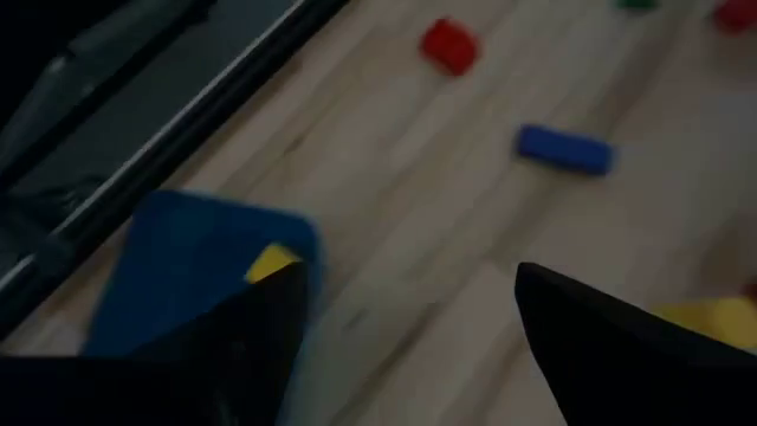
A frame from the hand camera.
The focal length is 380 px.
Sorting the yellow block at <275, 258> and the red block at <447, 43> by pixel row counted from the top, largest first, which ends up first in the list: the red block at <447, 43> or the yellow block at <275, 258>?
Options: the yellow block | the red block
-> the yellow block
If the image gets a direction arrow showing which way the gripper must move to reach the yellow block at <275, 258>, does it point left or right?
Options: right | left
-> left
Listing the red block at <447, 43> and the blue block at <571, 152> by position from left to right, someone accidentally reversed the order. Which ended up first, the red block at <447, 43> or the blue block at <571, 152>?
Options: the blue block | the red block
-> the blue block
Plotting raw top-origin pixel (x, y) centers on a standard y-up chart, which point sits nearer the chart's top, the blue block at <571, 152> or the red block at <447, 43>?
Options: the blue block | the red block
-> the blue block
After rotating the image 180 degrees, does the yellow block at <275, 258> appear to the left of the red block at <447, 43>?
Options: no | yes
-> no
Tearing strips off a print of this image starting at its bottom, which of the yellow block at <275, 258> or the blue block at <571, 152> is torn away first?
Options: the blue block | the yellow block
-> the yellow block
